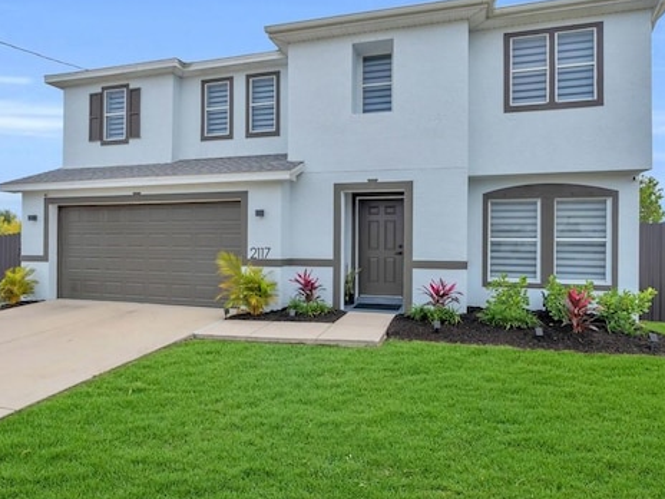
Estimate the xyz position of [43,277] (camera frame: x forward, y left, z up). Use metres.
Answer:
(11.31, 7.09, -0.68)

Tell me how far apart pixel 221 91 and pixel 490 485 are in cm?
1080

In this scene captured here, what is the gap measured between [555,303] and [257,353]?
16.9 ft

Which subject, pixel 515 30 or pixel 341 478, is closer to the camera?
pixel 341 478

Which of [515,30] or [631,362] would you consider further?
[515,30]

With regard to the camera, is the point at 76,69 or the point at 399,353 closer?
the point at 399,353

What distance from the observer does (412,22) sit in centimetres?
900

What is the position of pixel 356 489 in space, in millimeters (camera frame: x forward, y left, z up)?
(3139, -159, -1629)

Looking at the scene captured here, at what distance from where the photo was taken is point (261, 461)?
3.52m

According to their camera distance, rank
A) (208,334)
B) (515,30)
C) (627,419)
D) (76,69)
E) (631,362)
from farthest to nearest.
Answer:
(76,69)
(515,30)
(208,334)
(631,362)
(627,419)

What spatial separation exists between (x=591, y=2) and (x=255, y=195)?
7284mm

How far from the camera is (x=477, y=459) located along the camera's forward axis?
356cm

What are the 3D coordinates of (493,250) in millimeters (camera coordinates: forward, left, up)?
(9556, -3338, -14)

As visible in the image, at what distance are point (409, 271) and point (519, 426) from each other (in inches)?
201

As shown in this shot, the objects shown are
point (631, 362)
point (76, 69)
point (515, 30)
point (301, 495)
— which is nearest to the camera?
point (301, 495)

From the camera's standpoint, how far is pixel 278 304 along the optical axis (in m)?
9.51

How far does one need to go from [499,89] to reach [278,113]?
4.98m

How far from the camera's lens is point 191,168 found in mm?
10589

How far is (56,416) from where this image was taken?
14.4ft

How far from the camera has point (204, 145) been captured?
460 inches

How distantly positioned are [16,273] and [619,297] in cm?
1278

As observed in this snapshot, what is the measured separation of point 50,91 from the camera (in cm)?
1288

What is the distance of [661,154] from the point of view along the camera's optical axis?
12238mm
